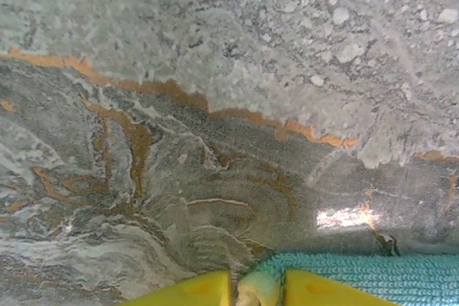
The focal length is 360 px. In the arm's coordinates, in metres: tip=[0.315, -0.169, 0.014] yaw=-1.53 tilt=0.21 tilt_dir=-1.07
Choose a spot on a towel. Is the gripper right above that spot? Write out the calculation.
Towel: pixel (410, 287)
Where the gripper would land: (257, 289)
Offset right in the image ≈ 0.040 m
Offset up in the image ≈ 0.000 m
Image right, in the arm's axes = (cos(yaw), sin(yaw)) = (cos(-1.53), sin(-1.53)) = (0.041, -0.999)
Image up, in the arm's axes = (-sin(yaw), cos(yaw)) = (0.999, 0.041)
Move = offset right · image right + offset up · image up = 0.040 · (0.041, -0.999) + 0.000 · (0.999, 0.041) = (0.002, -0.040) m
New position = tip + move = (0.315, -0.169) + (0.002, -0.040) = (0.317, -0.209) m
Distance to move = √(0.002² + (-0.040)²) = 0.040 m
Lined up (within 0.02 m)? 0.040 ≥ 0.02, so no
